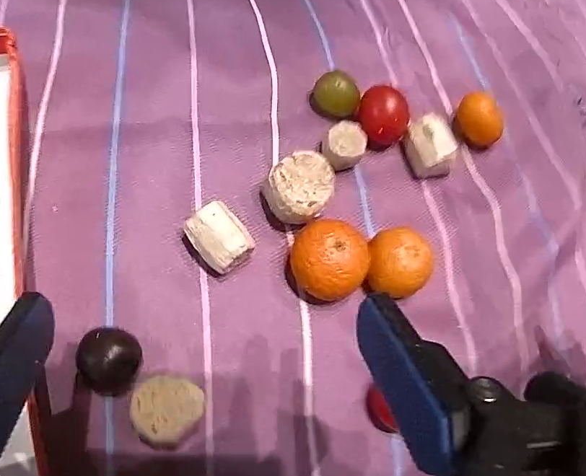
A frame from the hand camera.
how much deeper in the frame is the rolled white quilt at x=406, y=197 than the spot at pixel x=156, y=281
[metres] No rolled white quilt in view, so I can't say.
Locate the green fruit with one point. x=336, y=94
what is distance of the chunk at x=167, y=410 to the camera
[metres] The depth is 0.146 m.
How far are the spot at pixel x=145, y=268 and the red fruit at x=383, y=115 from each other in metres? roughly 0.147 m
